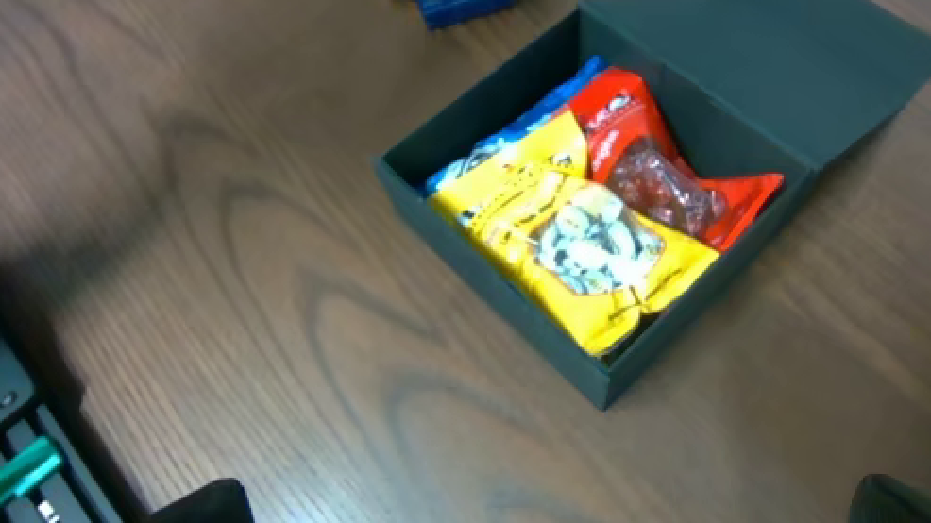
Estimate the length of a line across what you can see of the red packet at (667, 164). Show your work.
Real size ≈ 14.6 cm
Edge pixels: (572, 98), (750, 222)
Size in pixels = sqrt((750 - 572)^2 + (222 - 98)^2) = 217 px
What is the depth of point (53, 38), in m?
0.532
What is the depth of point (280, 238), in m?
0.445
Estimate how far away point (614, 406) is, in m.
0.388
